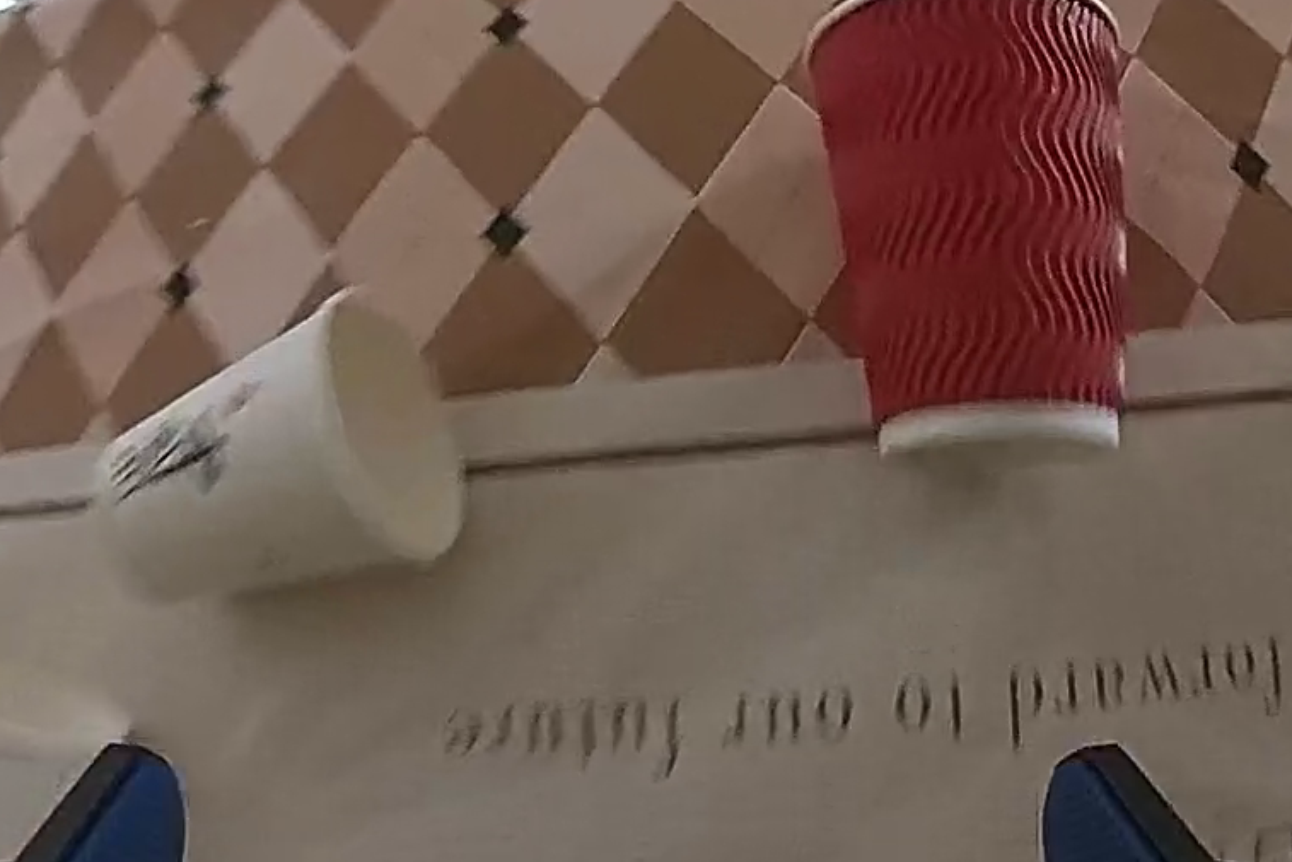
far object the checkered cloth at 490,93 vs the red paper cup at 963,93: checkered cloth
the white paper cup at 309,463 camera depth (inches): 10
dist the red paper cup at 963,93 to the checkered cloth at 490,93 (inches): 7
